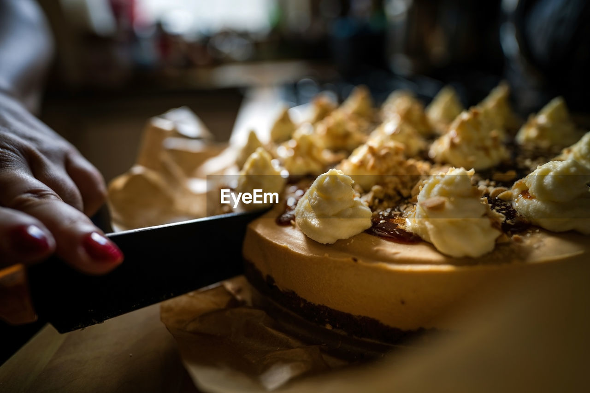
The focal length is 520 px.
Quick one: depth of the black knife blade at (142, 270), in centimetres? The camera is 22.1 centimetres from the black knife blade at (142, 270).
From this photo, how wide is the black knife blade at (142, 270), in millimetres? Probably around 32 millimetres.
